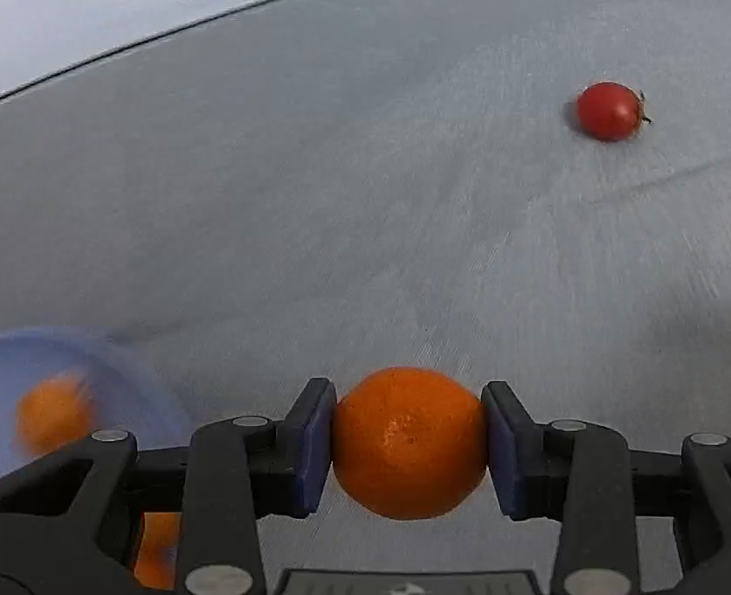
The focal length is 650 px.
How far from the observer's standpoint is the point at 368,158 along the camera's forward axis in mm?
312

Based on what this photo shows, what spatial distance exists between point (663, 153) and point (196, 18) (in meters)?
0.29

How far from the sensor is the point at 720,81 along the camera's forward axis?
30.2cm

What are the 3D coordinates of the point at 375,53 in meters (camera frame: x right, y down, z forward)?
(0.005, -0.135, 0.338)

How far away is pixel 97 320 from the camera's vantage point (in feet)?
0.98

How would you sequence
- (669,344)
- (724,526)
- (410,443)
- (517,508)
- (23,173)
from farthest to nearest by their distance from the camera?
(23,173), (669,344), (410,443), (517,508), (724,526)

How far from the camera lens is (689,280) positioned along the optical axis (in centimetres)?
26.5

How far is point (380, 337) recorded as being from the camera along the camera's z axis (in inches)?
10.90

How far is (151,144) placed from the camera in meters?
0.34

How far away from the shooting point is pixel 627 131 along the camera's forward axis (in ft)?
0.95

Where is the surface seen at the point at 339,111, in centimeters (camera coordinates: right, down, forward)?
(-1.4, -9.7, 32.6)

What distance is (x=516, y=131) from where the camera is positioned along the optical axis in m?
0.31

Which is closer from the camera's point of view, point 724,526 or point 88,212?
point 724,526

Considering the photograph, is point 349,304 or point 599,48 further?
point 599,48

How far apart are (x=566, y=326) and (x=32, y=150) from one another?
31.6 cm

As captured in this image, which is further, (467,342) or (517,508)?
(467,342)

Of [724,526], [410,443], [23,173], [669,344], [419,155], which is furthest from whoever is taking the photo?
[23,173]

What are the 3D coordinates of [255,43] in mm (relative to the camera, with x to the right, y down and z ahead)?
(-67, -148, 355)

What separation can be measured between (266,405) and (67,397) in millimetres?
88

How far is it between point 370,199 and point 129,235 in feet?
0.41

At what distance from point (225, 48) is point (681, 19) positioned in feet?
0.90

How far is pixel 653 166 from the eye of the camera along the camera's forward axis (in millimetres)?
290

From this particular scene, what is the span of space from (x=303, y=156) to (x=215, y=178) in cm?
4.7
